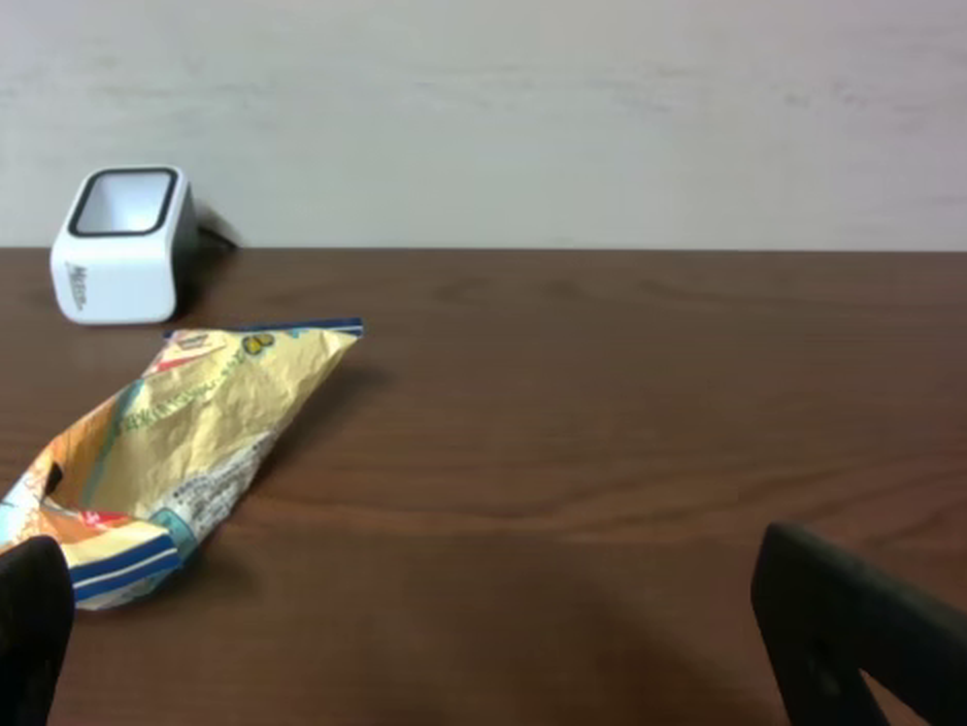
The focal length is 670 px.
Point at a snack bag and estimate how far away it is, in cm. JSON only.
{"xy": [135, 481], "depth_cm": 31.8}
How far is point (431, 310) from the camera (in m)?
0.506
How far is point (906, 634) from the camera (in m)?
0.069
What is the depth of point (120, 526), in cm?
25.1
